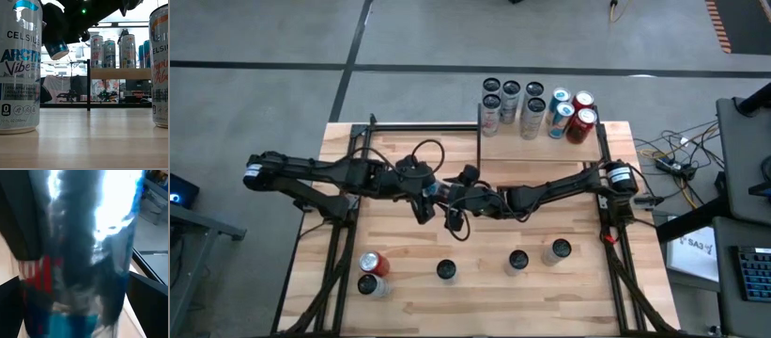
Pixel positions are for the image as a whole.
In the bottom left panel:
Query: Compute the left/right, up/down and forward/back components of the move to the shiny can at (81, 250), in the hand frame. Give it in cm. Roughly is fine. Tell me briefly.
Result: 1 cm to the left, 4 cm up and 4 cm back.
